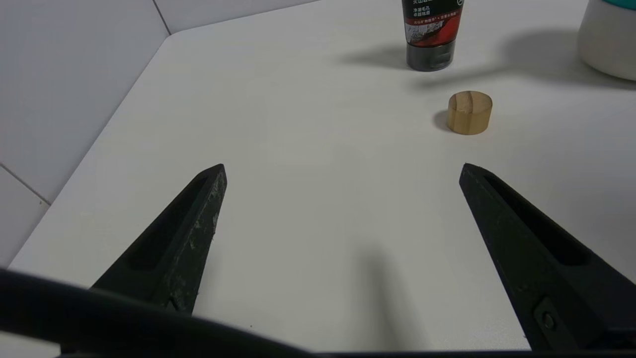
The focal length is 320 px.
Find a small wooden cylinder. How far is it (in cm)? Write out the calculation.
Location: (470, 113)
Edges: (465, 134), (472, 91)
Size in the image = √((472 - 465)² + (134 - 91)²) = 44 px
Real size ≈ 3.6 cm
Distance = focal length × real size / size in the image = 320 × 3.6 / 44 = 26.2 cm
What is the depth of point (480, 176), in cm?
10.6
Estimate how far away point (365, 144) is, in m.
0.267
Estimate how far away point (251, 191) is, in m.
0.255
